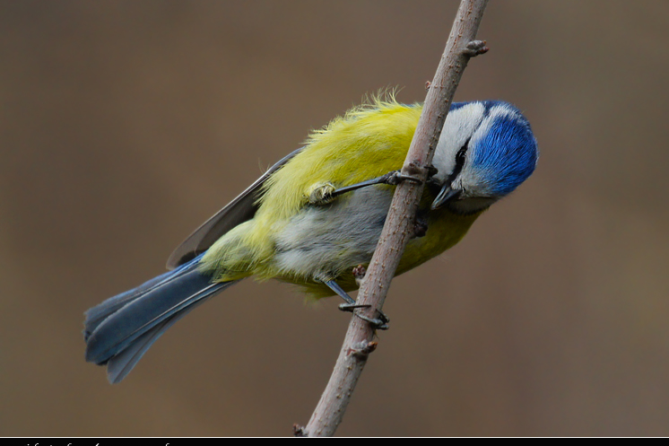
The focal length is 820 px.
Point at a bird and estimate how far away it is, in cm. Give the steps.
Pixel: (327, 217)
Edge pixels: (83, 336), (525, 120)
Size in the image = √((525 − 83)² + (336 − 120)²) = 492 px
Physical size ≈ 11.1 cm
Depth = focal length × physical size / size in the image = 820 × 11.1 / 492 = 18.5 cm
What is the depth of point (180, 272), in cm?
20.7
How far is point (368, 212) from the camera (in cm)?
18.0
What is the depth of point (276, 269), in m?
0.19
